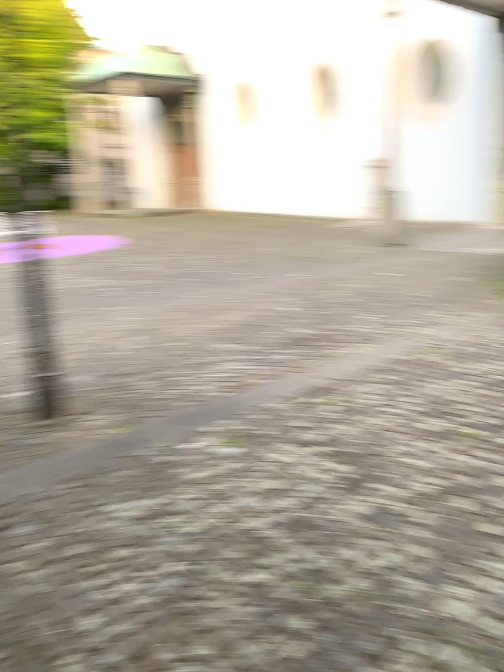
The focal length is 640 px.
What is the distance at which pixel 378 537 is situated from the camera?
2.60 meters

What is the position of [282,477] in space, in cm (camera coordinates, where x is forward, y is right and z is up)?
(319, 15, -71)

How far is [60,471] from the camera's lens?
3.45 meters

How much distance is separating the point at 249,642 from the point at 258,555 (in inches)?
19.4

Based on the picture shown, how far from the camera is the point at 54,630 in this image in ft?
7.26

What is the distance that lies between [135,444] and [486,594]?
217 cm

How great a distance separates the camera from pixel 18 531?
290 centimetres

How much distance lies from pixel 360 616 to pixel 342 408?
1972mm

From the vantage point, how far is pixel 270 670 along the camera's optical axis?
1942 mm

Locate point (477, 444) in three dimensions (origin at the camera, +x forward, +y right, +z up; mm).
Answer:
(3387, 1203, -580)

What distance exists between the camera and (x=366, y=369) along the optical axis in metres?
4.77

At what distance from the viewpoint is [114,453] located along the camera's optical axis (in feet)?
11.9

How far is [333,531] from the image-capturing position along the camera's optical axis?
8.77ft

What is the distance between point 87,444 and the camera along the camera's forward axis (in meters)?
3.82

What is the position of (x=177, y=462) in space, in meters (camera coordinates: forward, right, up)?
(3.47, -0.40, -0.68)

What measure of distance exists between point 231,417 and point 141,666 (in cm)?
215

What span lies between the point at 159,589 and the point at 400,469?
137 centimetres
